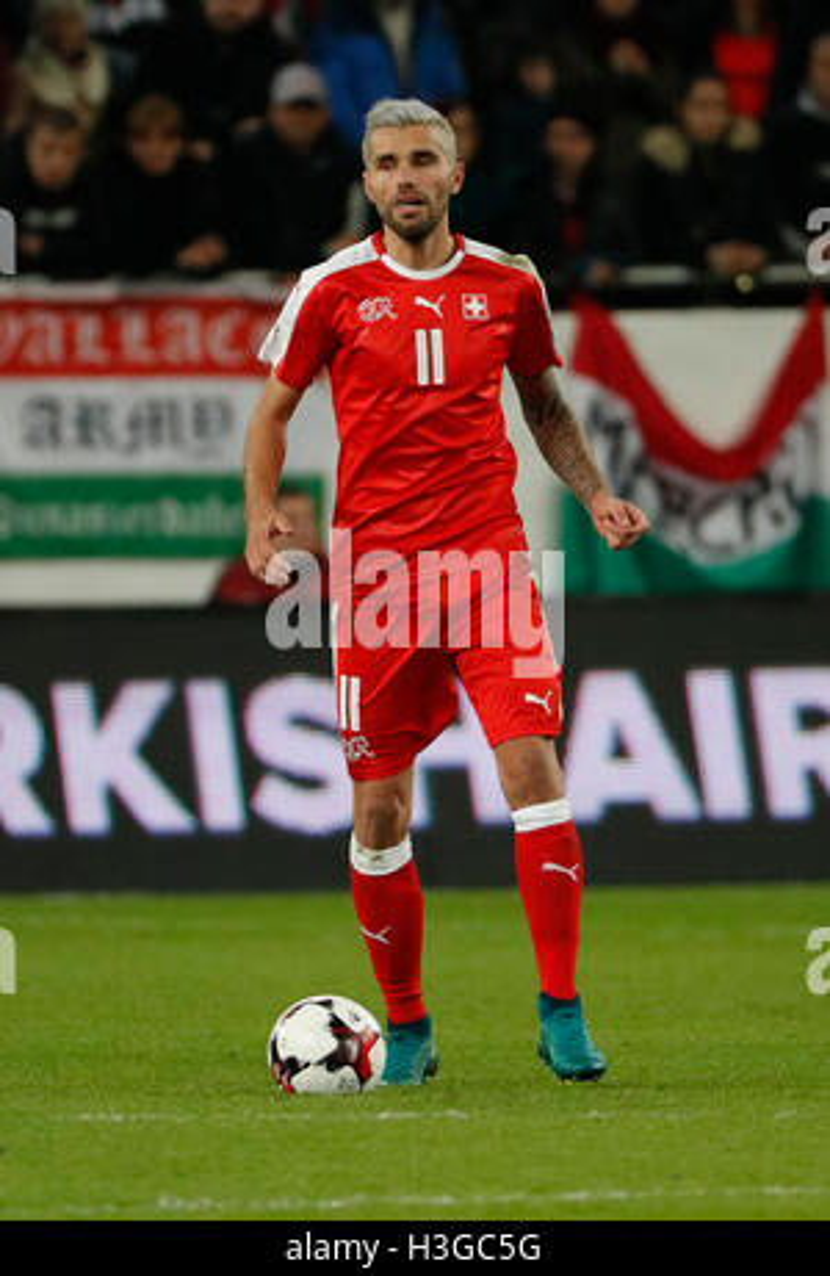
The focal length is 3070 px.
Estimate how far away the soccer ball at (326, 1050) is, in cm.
805.5
